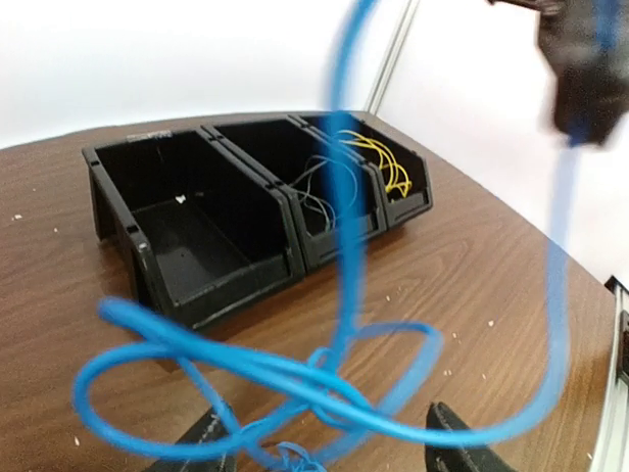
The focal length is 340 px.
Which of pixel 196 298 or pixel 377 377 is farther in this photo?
pixel 377 377

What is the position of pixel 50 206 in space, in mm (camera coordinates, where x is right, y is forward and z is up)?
(-272, 283, 31)

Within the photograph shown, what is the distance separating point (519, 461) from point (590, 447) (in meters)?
0.112

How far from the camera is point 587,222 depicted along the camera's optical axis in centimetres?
53.5

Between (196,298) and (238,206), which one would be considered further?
(238,206)

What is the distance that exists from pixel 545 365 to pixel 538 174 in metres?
0.442

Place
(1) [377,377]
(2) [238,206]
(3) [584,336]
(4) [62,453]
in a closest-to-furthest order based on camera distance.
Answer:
(4) [62,453] → (1) [377,377] → (2) [238,206] → (3) [584,336]

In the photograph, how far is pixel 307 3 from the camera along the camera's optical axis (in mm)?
542

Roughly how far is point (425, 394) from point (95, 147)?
33.8 cm

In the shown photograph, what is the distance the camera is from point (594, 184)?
507 millimetres

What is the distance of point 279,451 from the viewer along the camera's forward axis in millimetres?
184

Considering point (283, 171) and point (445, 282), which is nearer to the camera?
point (445, 282)

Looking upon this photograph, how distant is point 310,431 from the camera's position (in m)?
0.200

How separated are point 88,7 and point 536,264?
75.9 cm

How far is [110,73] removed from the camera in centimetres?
40.9

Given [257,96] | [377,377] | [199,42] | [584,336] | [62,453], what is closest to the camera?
[62,453]

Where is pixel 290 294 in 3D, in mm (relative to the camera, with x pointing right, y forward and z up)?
(-21, 291, -50)

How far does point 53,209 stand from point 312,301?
0.278 m

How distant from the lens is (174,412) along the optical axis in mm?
185

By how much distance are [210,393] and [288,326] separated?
84 mm

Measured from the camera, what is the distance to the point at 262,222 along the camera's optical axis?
0.275 m

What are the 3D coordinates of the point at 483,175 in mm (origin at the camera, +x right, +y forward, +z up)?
(367, 679, 134)

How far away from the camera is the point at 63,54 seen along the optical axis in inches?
13.52
